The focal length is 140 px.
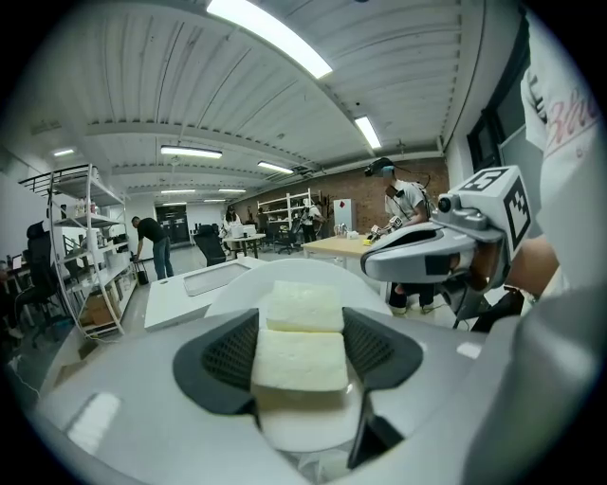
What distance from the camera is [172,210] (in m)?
4.452

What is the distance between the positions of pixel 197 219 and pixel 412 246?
682.0 centimetres

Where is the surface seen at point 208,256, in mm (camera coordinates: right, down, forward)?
(-1322, 206, 1800)

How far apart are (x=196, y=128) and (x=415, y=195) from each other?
122.34 inches

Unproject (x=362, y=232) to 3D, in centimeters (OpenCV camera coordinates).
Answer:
(175.3, -26.5, 392.8)

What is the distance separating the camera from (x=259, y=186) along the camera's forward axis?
17.839ft

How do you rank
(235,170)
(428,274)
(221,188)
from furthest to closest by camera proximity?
(221,188), (235,170), (428,274)

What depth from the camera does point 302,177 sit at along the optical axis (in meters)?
4.639

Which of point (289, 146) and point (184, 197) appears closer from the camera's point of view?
point (289, 146)

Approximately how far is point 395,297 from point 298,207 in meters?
3.892

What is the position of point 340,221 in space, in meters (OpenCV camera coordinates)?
(1.037, -0.548, 3.699)

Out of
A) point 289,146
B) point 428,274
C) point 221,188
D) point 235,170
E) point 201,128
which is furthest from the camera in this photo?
point 221,188

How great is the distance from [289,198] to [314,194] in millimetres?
840

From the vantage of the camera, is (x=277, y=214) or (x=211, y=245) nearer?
(x=211, y=245)

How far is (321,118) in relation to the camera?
1.969m

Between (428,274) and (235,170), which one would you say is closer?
(428,274)

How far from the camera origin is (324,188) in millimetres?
4392

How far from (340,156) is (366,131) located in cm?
187.7

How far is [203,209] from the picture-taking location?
17.413 feet

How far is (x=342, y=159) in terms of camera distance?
3775mm

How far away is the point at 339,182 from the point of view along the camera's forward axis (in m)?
4.081

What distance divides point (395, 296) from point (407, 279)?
143.7 centimetres

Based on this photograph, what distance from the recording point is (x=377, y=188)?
3449mm
